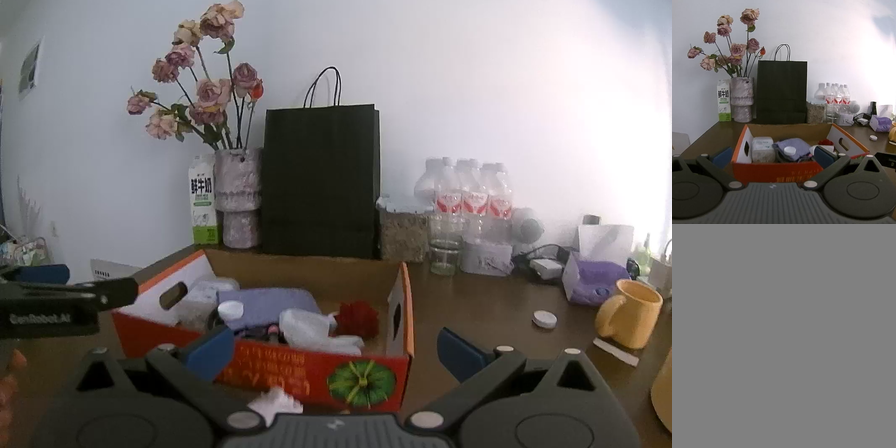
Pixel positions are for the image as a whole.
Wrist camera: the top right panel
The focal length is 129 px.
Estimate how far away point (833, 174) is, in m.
0.065
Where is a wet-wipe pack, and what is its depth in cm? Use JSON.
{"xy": [763, 149], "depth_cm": 34.3}
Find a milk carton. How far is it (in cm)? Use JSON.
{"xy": [724, 101], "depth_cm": 67.1}
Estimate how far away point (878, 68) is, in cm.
66.9
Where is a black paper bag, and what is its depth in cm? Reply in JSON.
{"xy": [782, 91], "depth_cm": 63.6}
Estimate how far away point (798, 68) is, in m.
0.603
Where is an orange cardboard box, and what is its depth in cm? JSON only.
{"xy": [774, 172], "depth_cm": 23.9}
